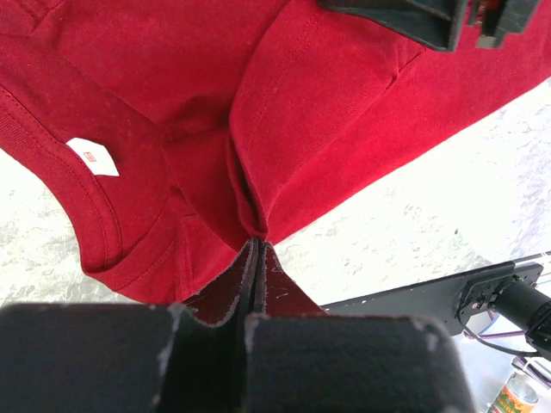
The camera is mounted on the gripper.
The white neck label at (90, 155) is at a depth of 19.7 centimeters.
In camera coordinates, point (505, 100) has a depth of 33.6 centimeters.
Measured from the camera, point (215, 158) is 19.8 centimeters away.
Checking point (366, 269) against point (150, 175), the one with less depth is point (150, 175).
